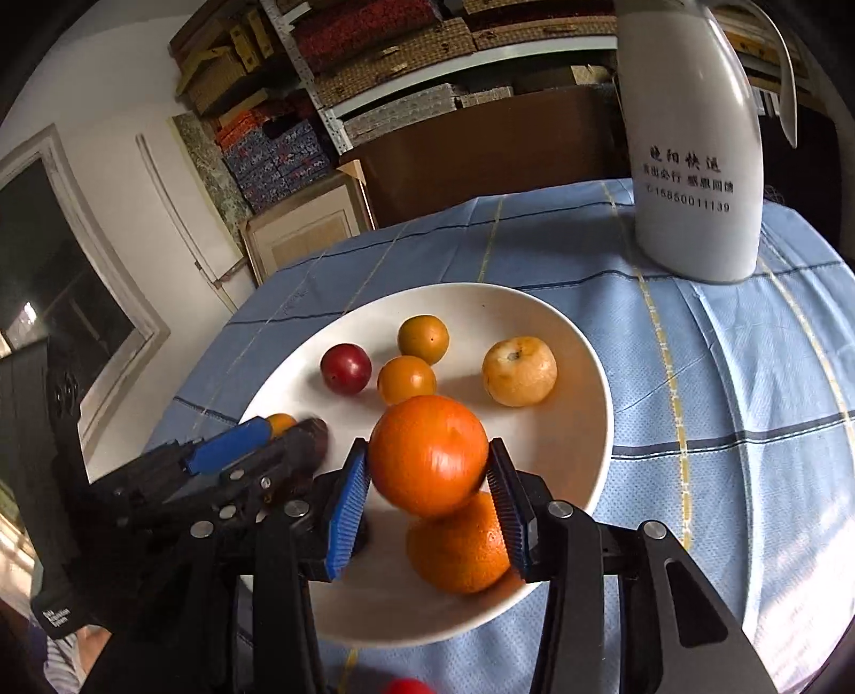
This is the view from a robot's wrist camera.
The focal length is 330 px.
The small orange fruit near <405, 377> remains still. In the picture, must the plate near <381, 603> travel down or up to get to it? Up
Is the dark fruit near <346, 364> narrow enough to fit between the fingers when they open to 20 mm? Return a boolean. False
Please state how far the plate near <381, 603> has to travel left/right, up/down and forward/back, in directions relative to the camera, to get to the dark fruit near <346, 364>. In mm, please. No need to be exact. Left: 36 mm, then up: 114 mm, then forward: 102 mm
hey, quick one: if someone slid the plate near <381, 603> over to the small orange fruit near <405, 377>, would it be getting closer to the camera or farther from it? Farther
